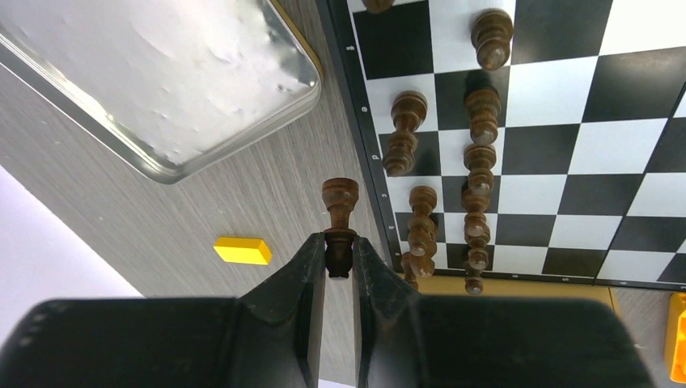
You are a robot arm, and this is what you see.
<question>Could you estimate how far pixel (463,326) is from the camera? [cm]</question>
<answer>3.2</answer>
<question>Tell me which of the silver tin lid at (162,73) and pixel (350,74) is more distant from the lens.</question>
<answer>silver tin lid at (162,73)</answer>
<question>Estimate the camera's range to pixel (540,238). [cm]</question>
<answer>21.7</answer>
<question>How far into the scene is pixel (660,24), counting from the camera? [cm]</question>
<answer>12.5</answer>
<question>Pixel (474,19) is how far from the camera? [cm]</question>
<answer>13.8</answer>
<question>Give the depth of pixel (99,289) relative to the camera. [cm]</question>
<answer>48.3</answer>
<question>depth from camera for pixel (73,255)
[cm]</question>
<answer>44.1</answer>
